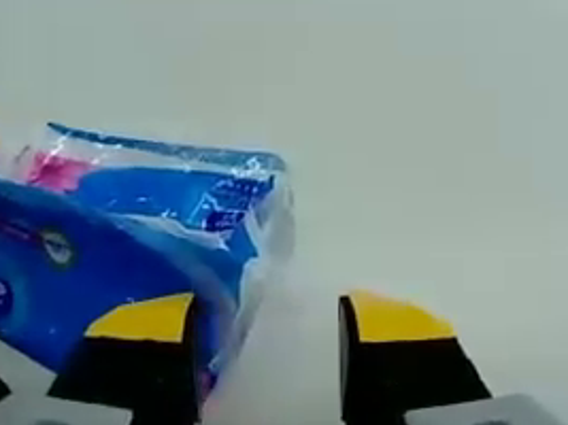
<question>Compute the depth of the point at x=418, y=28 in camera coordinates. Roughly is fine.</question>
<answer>8 in</answer>
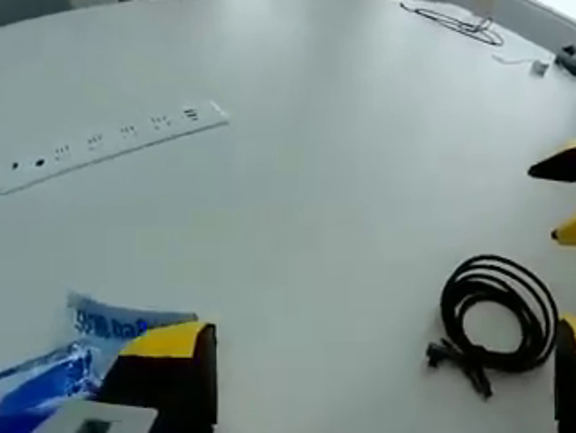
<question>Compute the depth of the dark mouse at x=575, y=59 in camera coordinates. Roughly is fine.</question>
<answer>40 in</answer>
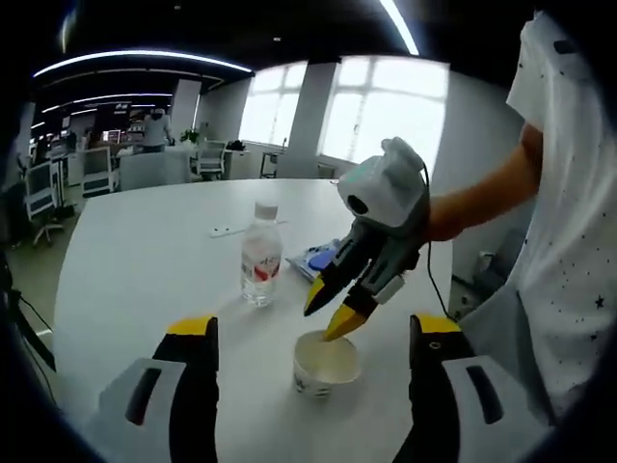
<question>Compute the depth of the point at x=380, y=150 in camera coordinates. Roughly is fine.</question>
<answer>96 in</answer>
